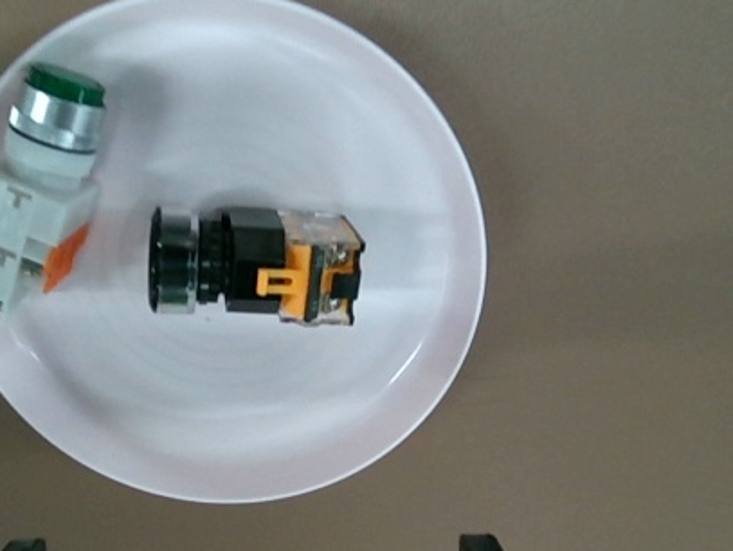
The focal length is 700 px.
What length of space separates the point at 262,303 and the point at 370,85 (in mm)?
78

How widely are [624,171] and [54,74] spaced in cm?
19.0

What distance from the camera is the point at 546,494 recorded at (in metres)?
0.296

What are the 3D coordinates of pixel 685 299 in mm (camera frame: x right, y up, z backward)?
(118, -9, -270)

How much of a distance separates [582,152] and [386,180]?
6.8 centimetres

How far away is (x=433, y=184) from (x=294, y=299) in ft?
0.208

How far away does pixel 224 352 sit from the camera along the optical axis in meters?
0.262

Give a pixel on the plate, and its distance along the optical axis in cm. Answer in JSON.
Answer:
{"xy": [258, 418], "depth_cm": 27.3}

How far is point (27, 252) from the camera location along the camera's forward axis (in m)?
0.208

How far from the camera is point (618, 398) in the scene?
283mm

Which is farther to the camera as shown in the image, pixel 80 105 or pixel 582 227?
pixel 582 227

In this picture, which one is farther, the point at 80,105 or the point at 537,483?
the point at 537,483

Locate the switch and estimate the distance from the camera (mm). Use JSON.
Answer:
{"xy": [254, 261], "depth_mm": 212}

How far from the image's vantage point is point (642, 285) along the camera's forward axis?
0.877 feet

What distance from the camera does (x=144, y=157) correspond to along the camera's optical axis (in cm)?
23.6

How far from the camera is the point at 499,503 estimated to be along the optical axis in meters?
0.296

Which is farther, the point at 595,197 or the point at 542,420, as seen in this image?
the point at 542,420

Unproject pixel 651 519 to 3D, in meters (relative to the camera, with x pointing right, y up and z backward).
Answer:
(0.120, -0.104, -0.304)

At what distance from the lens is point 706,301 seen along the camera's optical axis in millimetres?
271
